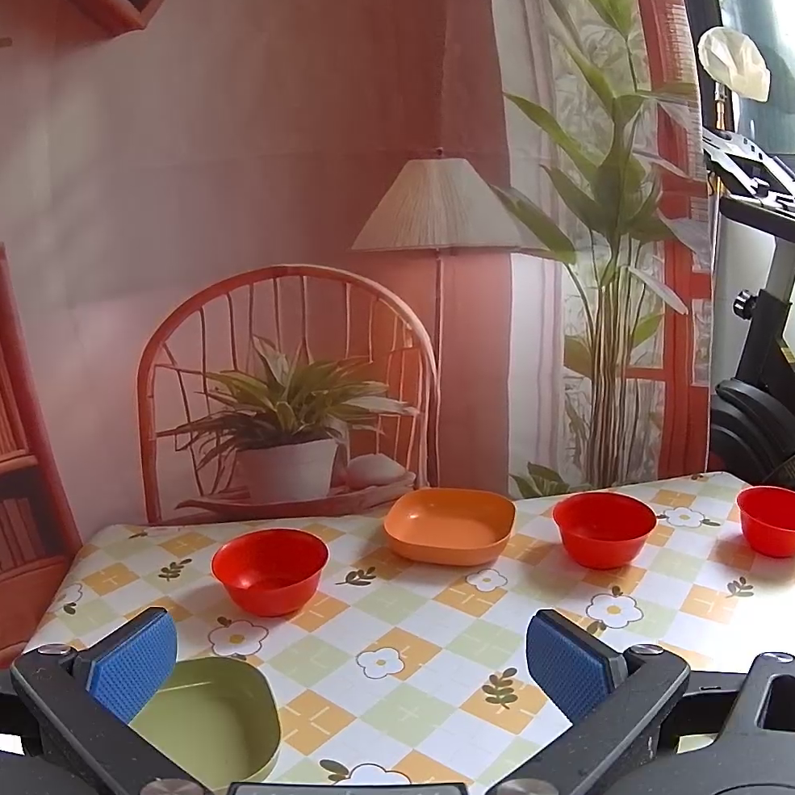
Would shoving the green dish at pixel x=214, y=719 rightward bring it closer to the middle of the picture?
(A) no
(B) yes
B
For someone standing behind the camera and looking the same way, is the green dish at pixel x=214, y=719 to their right or left?
(A) right
(B) left
B
Were the photo reflected across its vertical midline, where would the red bowl at pixel x=268, y=570 end up, right or left?
(A) left
(B) right
B
